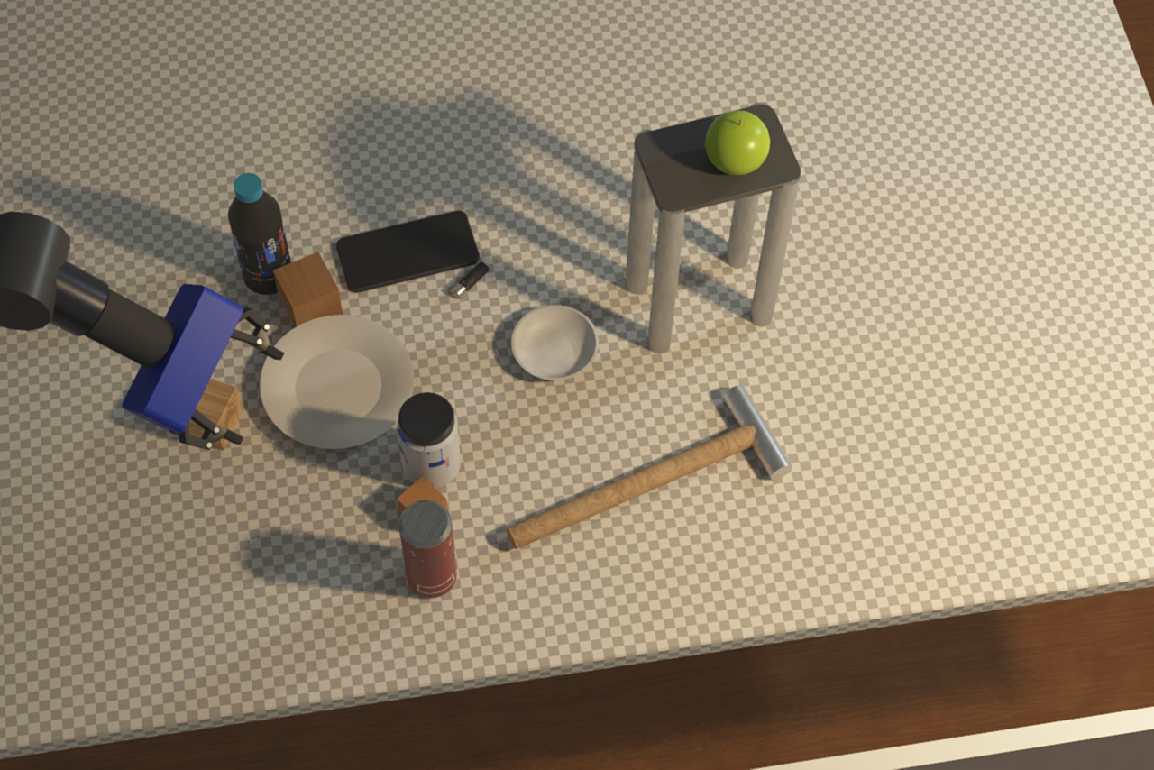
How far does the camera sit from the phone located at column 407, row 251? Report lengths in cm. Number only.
225
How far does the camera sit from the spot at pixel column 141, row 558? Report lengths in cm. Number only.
207
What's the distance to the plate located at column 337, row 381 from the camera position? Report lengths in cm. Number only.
217
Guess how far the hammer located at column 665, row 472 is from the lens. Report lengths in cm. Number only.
210
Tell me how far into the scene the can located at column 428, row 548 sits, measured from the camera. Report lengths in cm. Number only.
194
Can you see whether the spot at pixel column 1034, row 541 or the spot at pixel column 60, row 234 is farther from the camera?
spot at pixel column 1034, row 541
